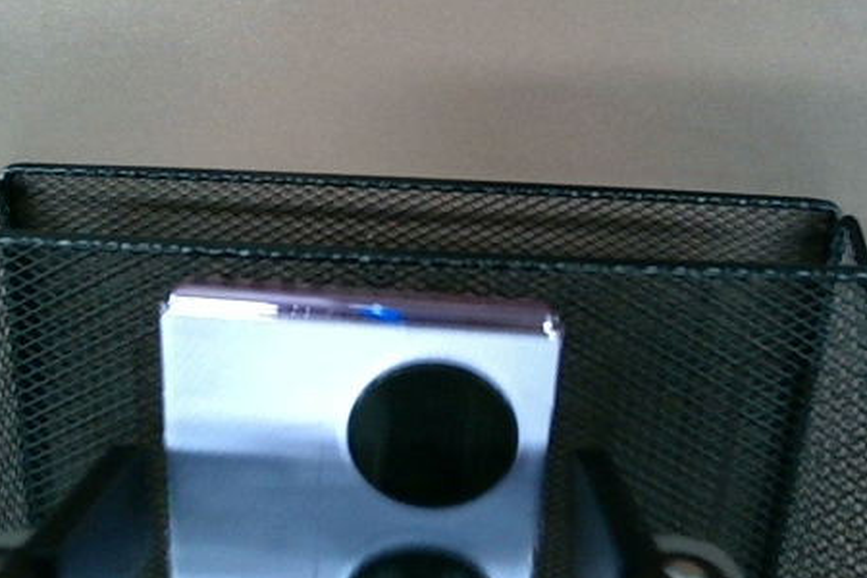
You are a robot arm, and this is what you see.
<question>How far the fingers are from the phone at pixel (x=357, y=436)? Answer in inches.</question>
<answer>1.0 inches.</answer>
